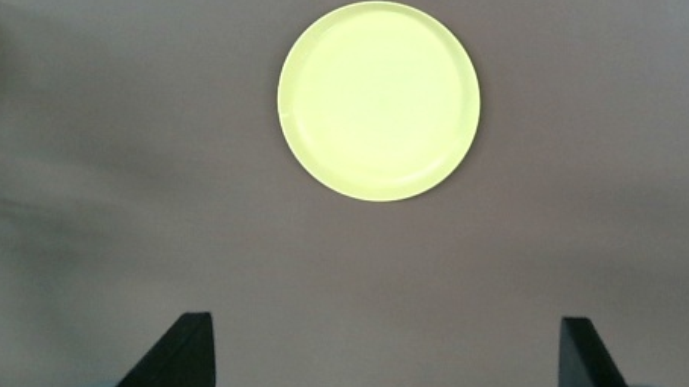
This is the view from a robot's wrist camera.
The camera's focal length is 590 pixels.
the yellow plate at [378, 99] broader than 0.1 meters Yes.
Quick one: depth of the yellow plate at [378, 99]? Approximately 0.550 meters.
